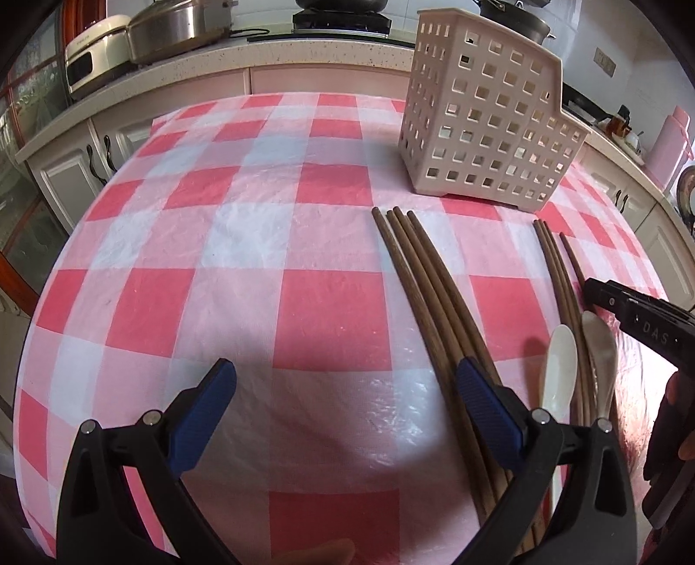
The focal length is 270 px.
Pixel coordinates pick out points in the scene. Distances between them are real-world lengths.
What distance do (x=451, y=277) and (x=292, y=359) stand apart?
10.1 cm

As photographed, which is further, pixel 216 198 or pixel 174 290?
pixel 216 198

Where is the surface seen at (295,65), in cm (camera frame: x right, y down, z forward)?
(-7.7, -33.5, 30.0)

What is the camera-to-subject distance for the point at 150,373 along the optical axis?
10.7 centimetres

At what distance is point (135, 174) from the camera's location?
205mm

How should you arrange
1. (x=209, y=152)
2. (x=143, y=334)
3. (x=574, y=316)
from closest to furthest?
(x=143, y=334) → (x=574, y=316) → (x=209, y=152)

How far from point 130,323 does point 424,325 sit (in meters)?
0.169

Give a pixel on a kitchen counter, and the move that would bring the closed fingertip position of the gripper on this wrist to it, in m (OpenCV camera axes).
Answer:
[303,57], offset (-0.062, -0.368, 0.150)

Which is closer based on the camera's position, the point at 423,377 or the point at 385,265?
the point at 423,377

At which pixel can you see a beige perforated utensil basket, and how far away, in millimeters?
(486, 126), 144 millimeters

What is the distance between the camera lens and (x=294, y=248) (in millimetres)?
158

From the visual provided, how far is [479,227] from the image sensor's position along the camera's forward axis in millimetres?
186

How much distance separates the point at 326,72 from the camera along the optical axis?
1.037ft

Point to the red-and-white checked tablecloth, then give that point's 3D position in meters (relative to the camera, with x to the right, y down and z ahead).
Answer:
(234,304), at (-0.059, 0.010, 0.134)

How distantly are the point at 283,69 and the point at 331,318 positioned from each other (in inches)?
15.75

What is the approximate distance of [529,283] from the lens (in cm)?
16.0

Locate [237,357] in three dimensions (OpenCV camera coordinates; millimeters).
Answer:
(-53, 34, 119)

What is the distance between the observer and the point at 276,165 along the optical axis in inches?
8.26

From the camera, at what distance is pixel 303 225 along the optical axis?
6.68 inches

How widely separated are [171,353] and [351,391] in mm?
94
